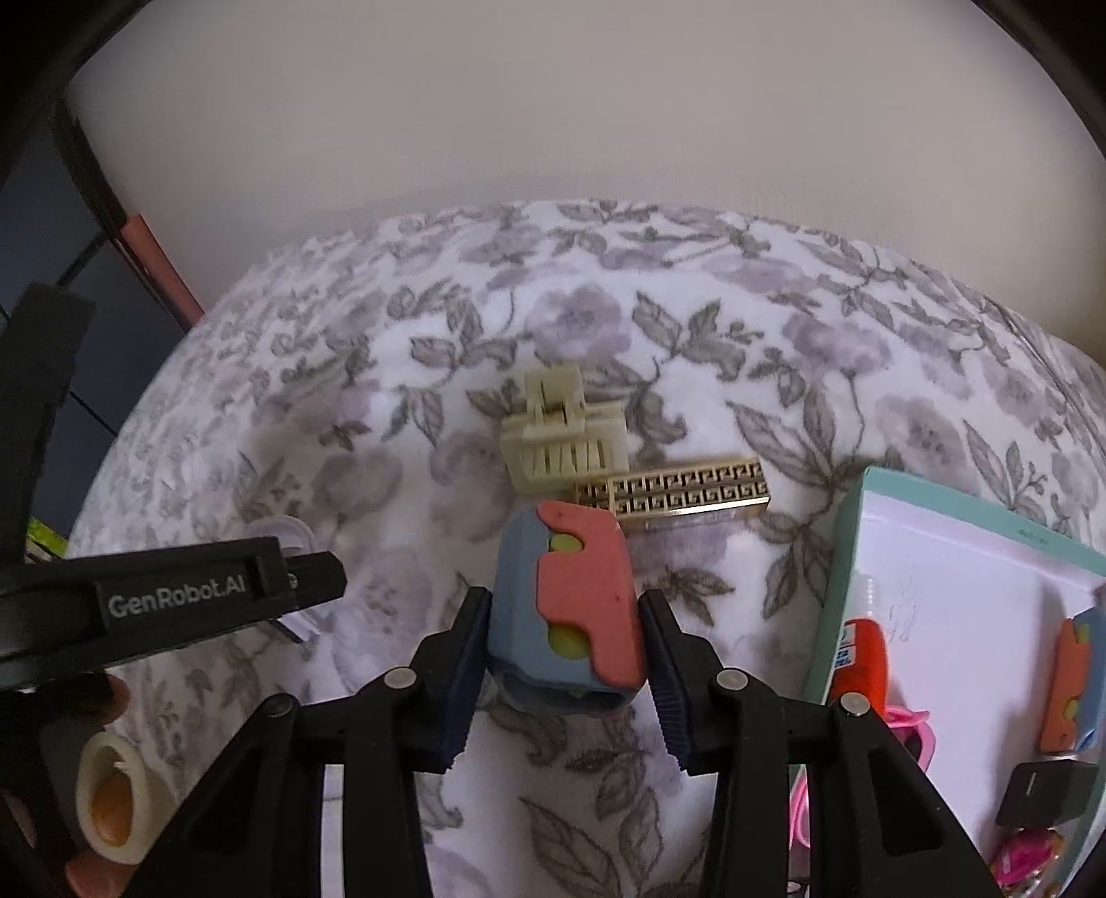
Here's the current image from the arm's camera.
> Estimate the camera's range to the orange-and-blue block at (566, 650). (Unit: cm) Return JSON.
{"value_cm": 10.1}
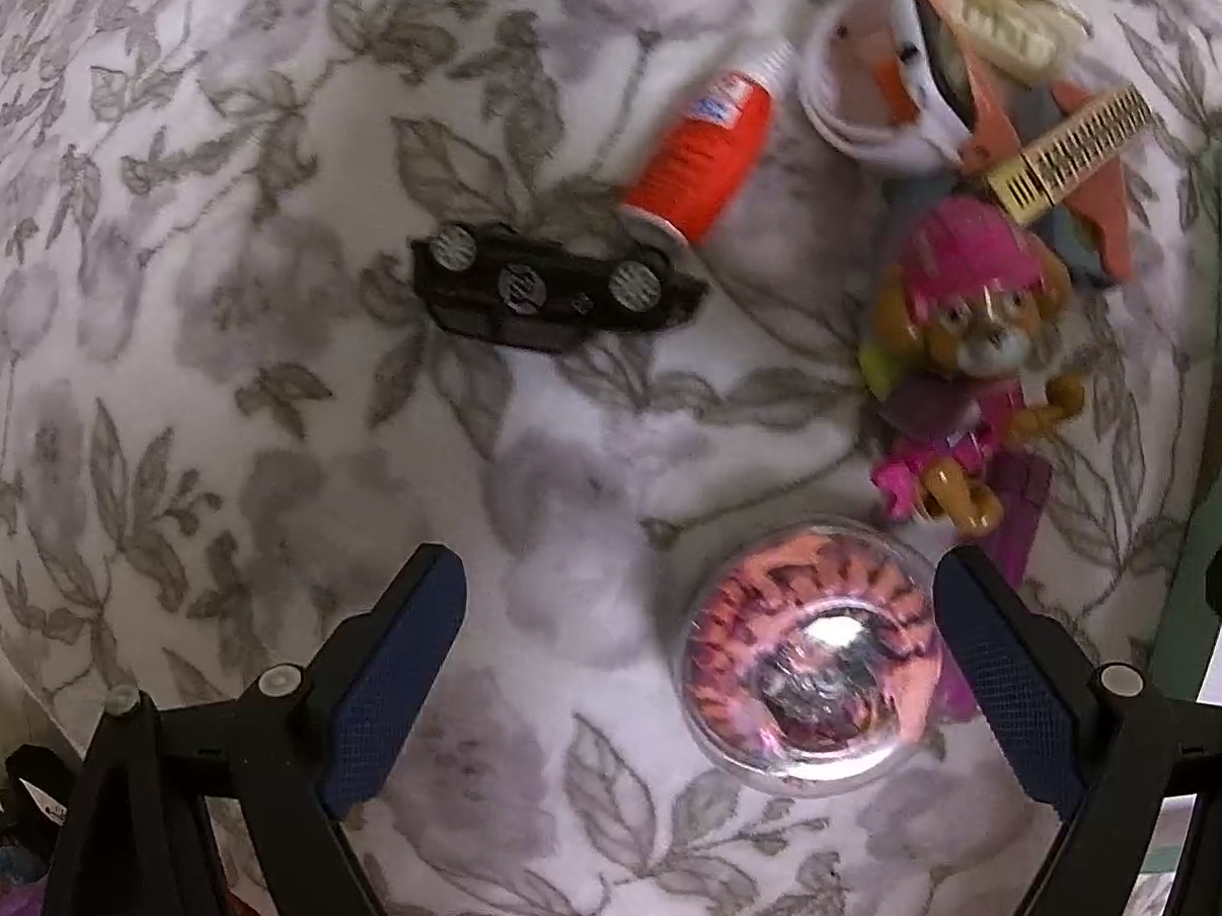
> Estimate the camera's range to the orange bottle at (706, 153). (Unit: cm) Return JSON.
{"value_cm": 15.4}
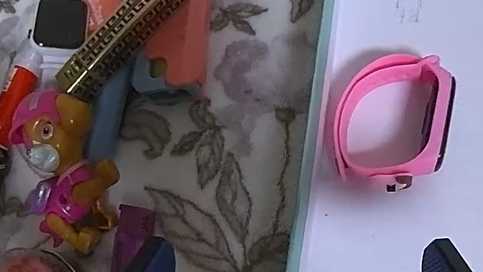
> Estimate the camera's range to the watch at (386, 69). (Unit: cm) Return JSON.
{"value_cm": 17.2}
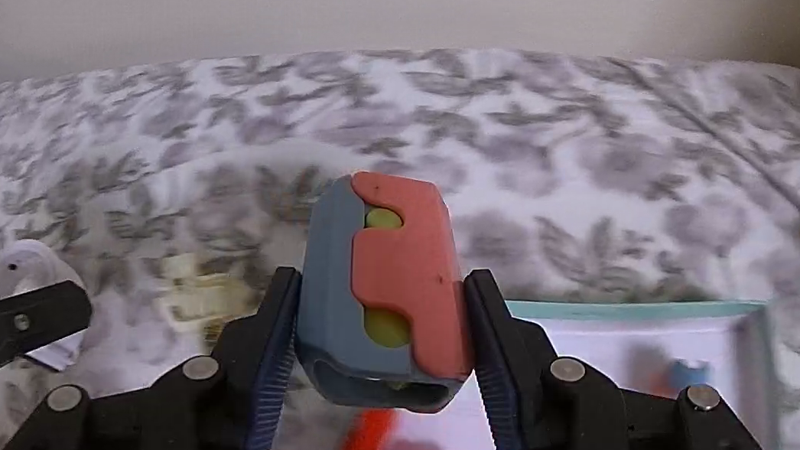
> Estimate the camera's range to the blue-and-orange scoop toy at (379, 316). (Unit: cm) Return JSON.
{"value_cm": 10.5}
